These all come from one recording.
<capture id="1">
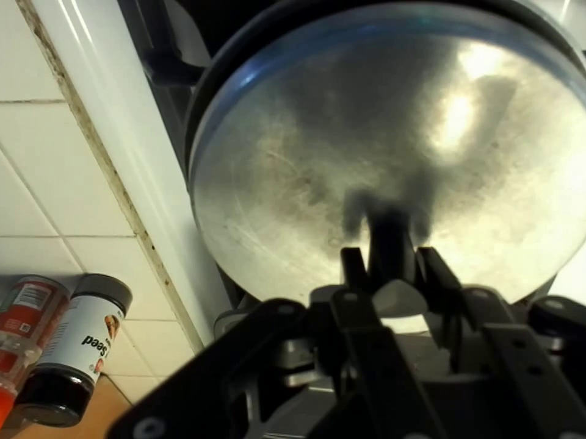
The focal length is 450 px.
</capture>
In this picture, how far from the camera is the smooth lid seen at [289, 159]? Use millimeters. 149 mm
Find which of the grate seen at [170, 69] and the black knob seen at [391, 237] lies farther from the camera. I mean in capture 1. the grate
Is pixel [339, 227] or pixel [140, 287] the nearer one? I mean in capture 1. pixel [339, 227]
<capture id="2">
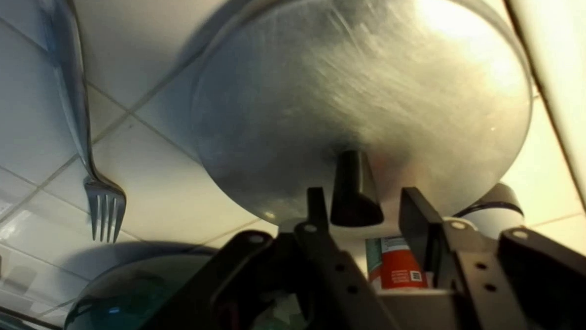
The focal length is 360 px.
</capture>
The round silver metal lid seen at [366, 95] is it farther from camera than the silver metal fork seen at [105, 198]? no
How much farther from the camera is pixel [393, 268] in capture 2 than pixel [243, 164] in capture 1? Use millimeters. 69 mm
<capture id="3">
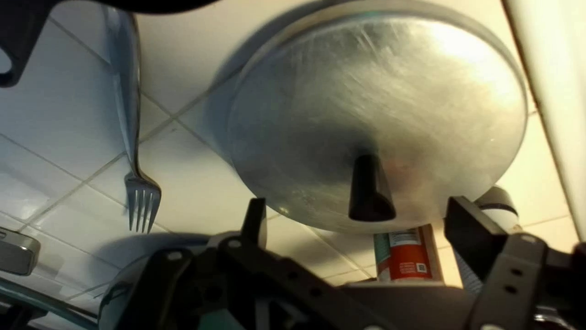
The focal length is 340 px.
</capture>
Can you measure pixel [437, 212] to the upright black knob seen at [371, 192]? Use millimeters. 75 mm
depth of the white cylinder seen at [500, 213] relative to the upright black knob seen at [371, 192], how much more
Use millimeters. 58 mm
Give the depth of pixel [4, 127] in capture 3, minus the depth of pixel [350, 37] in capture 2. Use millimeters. 99 mm
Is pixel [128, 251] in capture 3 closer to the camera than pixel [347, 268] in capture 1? no
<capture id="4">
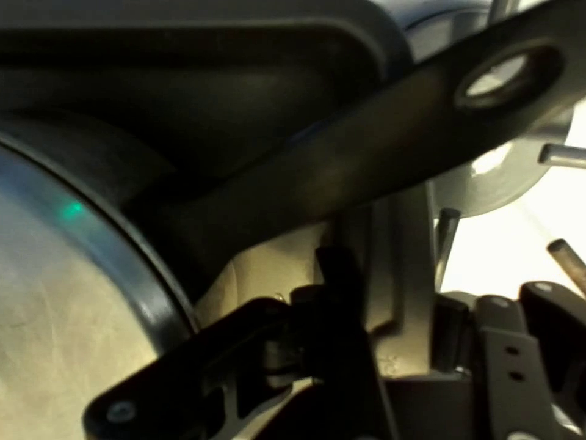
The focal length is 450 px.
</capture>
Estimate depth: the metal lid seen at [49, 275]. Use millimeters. 105 mm
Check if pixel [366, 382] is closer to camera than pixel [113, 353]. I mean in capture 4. yes
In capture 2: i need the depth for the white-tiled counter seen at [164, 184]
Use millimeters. 242 mm
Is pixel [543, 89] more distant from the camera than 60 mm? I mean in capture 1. yes
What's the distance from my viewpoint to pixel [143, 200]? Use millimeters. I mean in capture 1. 322 mm
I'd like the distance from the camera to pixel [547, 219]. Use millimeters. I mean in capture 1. 154 mm
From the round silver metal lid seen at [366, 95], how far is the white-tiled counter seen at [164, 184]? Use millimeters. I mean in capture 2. 159 mm
